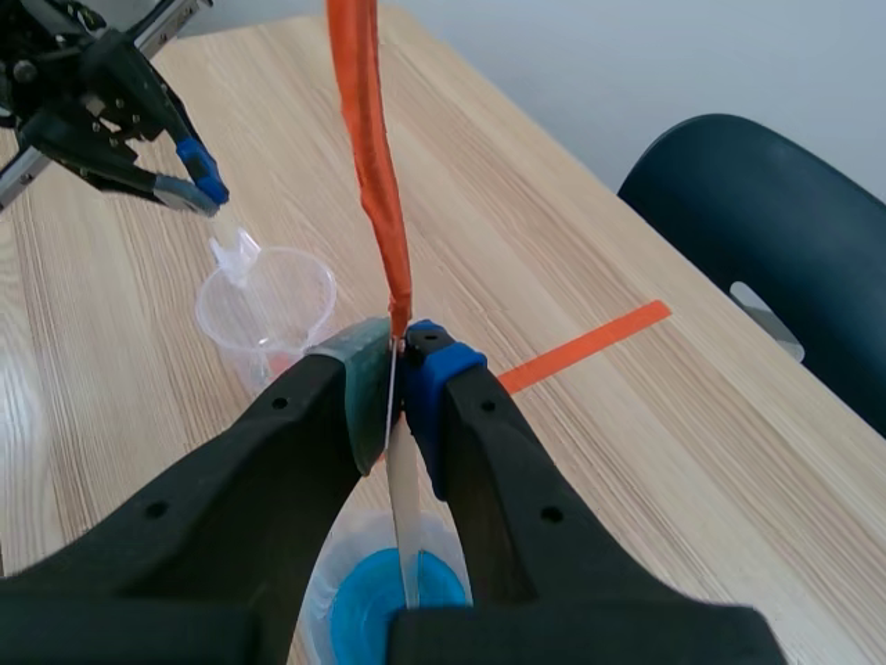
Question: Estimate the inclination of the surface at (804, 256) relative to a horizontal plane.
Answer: 67 deg.

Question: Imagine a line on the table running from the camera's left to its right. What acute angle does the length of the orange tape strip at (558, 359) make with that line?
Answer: 29 deg.

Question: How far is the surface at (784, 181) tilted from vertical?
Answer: 44 deg.

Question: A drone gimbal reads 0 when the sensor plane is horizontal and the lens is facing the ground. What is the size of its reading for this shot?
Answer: 36 deg.

